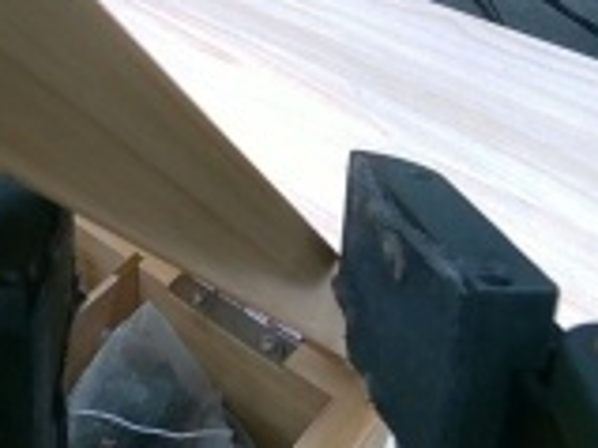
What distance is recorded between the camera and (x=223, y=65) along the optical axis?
1.393 ft

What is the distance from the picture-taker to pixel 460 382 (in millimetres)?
78

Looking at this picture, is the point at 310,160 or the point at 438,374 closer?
the point at 438,374

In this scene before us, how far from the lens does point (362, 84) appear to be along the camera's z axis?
42.2cm

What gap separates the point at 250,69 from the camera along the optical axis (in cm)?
42.3

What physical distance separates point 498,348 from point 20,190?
5.0cm

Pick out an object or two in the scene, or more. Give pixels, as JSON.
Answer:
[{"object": "hinge", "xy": [227, 318]}]

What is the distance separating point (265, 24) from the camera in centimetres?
45.3

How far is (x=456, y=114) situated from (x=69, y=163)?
36.4 centimetres

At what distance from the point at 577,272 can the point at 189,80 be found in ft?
0.644

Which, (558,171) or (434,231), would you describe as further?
(558,171)

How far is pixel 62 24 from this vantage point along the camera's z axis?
0.057 meters

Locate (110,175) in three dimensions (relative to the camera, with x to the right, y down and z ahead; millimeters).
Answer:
(-16, -4, 69)

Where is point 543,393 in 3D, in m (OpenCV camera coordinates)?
(0.020, 0.014, 0.076)

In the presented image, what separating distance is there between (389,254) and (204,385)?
13.3 cm

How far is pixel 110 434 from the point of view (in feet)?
0.668

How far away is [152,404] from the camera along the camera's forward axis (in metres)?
0.205

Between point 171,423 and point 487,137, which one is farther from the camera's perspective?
point 487,137
